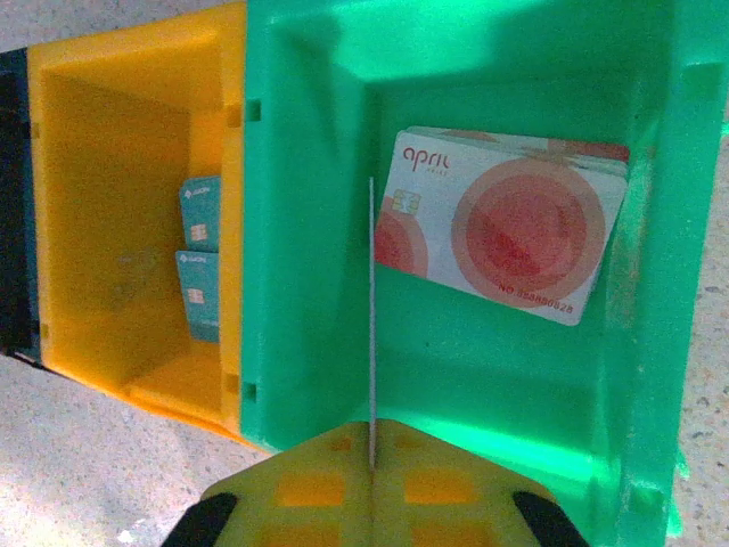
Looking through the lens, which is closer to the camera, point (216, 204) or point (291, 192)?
point (291, 192)

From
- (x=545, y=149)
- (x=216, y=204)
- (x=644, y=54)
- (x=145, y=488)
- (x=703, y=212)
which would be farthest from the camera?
(x=145, y=488)

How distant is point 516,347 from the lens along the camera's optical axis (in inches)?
7.05

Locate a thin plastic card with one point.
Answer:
(371, 308)

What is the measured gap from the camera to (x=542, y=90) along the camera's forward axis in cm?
16.3

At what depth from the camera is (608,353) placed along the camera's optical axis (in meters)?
0.152

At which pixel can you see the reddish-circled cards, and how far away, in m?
[501, 222], 0.169 m

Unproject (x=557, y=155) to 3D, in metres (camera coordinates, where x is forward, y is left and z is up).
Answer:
(0.160, -0.069, 0.044)

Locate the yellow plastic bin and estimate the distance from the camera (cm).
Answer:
(125, 125), 21.7 cm

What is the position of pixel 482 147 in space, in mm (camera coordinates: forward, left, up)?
(169, -44, 50)

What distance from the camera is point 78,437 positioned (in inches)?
13.58

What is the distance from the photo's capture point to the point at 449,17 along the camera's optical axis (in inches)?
4.67

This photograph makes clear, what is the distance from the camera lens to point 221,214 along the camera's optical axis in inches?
5.78

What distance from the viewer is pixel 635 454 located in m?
0.099

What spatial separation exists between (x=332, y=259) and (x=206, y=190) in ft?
0.342

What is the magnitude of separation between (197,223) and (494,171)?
6.24 inches

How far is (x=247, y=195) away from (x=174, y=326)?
147mm

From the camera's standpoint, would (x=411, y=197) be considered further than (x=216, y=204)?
No

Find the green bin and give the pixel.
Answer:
(308, 228)

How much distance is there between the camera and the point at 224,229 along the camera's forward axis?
0.481 ft

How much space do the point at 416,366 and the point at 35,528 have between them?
1.345ft
